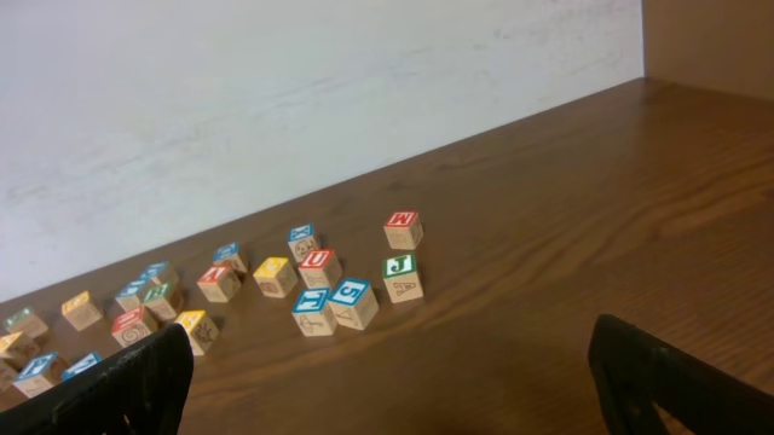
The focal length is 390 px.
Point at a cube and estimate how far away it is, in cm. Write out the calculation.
Position in the image: (404, 231)
Edge pixels: (385, 230), (422, 230)
Size in pixels = 422 - 385 = 37 px
True size ≈ 4.0 cm
Depth = focal length · true size / size in pixels = 390 · 4.0 / 37 = 42.2 cm
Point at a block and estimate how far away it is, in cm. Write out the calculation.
Position in the image: (399, 267)
Edge pixels: (397, 257), (406, 300)
Size in pixels = √((406 - 397)² + (300 - 257)²) = 44 px
True size ≈ 3.9 cm
Depth = focal length · true size / size in pixels = 390 · 3.9 / 44 = 34.6 cm
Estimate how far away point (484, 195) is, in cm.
47.1
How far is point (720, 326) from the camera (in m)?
0.250
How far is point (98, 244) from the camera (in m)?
0.594
